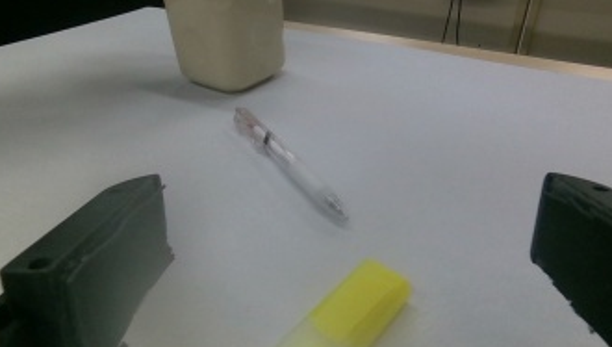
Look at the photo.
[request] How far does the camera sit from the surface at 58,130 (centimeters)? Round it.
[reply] 31 cm
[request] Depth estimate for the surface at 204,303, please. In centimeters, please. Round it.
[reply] 17 cm
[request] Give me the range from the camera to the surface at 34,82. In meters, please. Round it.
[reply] 0.39 m
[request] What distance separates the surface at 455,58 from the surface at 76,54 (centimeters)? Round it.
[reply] 42 cm
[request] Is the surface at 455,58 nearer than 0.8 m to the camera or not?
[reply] yes
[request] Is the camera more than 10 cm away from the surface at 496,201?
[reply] yes
